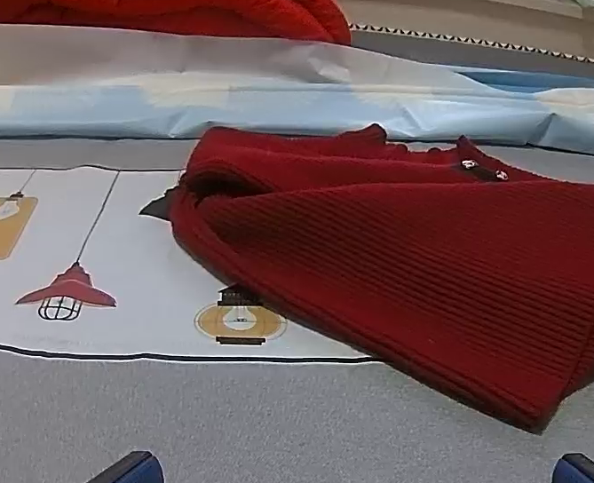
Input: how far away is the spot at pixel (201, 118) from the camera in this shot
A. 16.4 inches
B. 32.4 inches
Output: B.
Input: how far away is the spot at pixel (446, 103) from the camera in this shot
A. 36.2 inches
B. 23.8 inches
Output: A.
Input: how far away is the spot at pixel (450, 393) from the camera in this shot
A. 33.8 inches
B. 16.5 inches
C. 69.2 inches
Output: B.
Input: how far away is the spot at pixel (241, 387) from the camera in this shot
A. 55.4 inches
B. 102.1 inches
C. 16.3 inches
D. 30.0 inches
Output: C.
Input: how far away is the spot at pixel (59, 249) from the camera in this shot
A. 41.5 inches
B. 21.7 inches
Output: B.
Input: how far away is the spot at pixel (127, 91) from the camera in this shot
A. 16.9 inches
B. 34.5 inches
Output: B.
